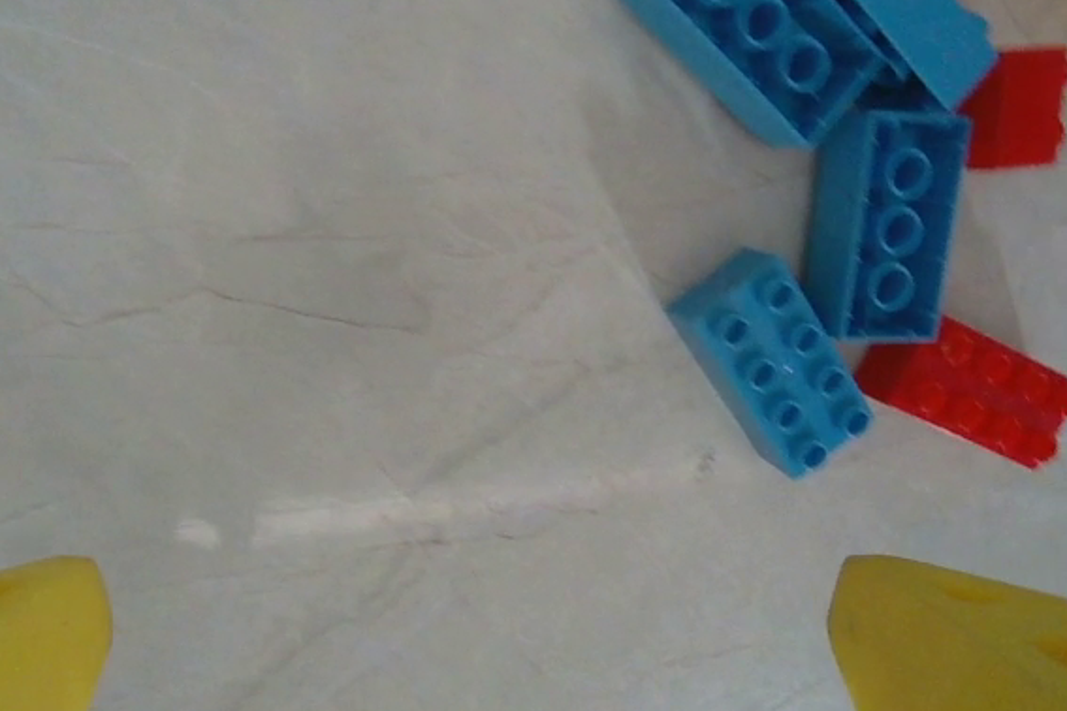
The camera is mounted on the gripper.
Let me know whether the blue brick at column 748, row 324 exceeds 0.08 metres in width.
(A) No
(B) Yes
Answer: (A) No
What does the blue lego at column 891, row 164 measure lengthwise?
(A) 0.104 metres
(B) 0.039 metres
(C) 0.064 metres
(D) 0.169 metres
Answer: (C) 0.064 metres
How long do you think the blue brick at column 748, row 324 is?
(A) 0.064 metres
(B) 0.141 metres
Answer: (A) 0.064 metres
